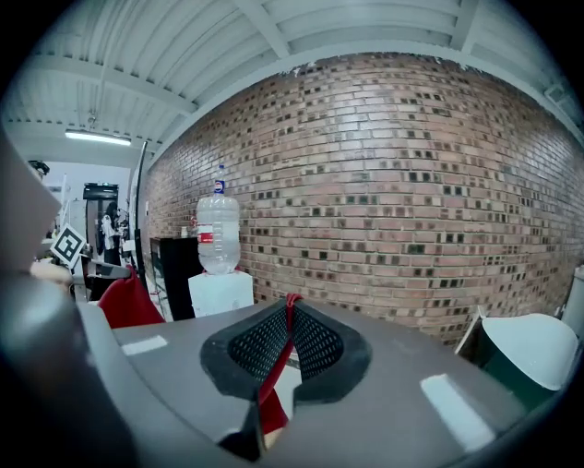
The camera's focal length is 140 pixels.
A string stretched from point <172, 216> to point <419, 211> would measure 248.0 cm.
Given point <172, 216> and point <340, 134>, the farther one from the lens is point <172, 216>.
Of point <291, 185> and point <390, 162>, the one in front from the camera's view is point <390, 162>.
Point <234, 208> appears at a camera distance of 75.2 cm.
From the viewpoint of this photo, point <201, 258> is 72.0 cm away.
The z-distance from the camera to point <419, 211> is 54.6 cm.
